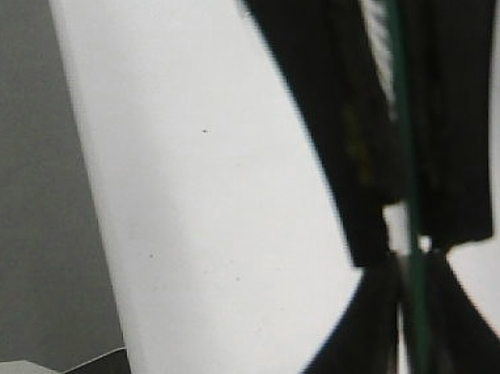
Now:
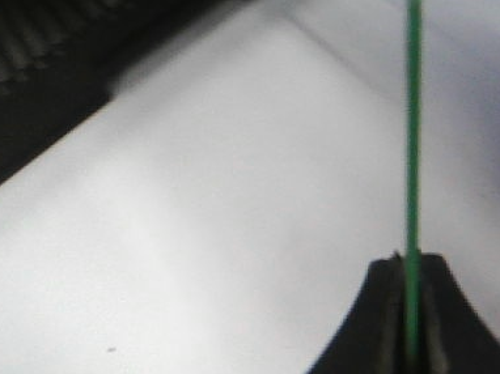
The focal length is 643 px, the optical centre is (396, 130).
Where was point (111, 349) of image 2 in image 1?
hidden
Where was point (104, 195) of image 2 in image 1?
hidden
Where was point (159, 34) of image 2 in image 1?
out of view
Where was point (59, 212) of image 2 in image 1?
hidden
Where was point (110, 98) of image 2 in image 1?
out of view
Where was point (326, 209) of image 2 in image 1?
out of view
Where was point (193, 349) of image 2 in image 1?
hidden
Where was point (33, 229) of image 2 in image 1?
hidden
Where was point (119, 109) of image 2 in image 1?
out of view
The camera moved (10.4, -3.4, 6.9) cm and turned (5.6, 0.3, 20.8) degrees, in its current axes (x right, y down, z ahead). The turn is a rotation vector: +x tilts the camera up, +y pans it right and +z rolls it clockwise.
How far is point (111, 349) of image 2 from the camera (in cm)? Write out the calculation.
Same point in image 1: hidden, so can't triangulate
Depth ≈ 24.3 cm
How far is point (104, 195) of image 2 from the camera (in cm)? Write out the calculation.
Same point in image 1: hidden, so can't triangulate
Depth ≈ 28.4 cm
